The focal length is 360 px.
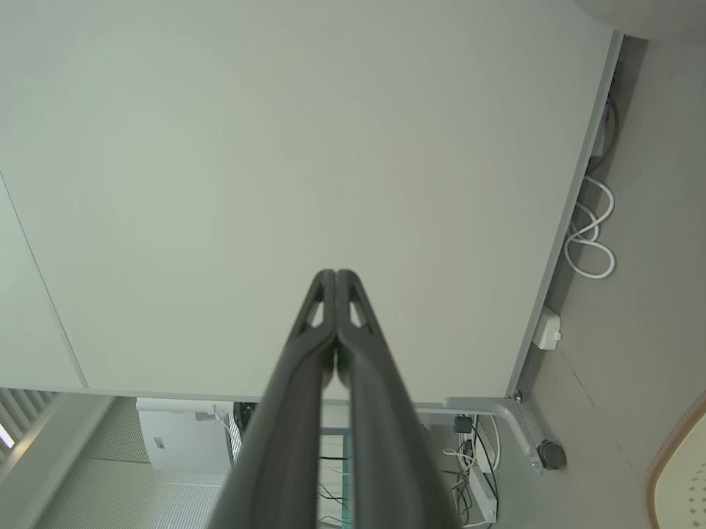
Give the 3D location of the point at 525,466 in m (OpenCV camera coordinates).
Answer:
(0.497, 0.583, 1.043)

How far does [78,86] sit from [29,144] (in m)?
0.168

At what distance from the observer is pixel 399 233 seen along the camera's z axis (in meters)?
0.770

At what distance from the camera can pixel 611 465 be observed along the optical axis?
708 millimetres

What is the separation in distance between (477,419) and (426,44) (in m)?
1.321

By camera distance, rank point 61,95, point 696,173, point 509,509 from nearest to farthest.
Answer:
point 696,173, point 61,95, point 509,509

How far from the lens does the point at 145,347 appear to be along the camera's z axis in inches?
36.28

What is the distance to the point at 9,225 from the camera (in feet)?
2.413

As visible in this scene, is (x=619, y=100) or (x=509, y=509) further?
(x=509, y=509)

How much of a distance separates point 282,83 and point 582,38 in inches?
20.31

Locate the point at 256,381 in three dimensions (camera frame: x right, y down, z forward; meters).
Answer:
(-0.266, 0.322, 0.983)

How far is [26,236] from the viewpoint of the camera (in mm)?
758

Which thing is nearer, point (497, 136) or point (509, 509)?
point (497, 136)

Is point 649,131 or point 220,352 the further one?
point 220,352

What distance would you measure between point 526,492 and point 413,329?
2.060ft

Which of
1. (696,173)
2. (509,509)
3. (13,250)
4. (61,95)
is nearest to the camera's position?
(696,173)

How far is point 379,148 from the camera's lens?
0.684m

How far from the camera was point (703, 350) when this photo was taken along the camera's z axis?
527 mm

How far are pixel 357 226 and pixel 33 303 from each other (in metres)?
0.819

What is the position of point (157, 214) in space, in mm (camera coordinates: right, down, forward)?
(-411, -104, 741)

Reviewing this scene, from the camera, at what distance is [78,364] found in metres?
0.947

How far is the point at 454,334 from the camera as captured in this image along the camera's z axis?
0.906 meters

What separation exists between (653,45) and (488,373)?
0.776 metres
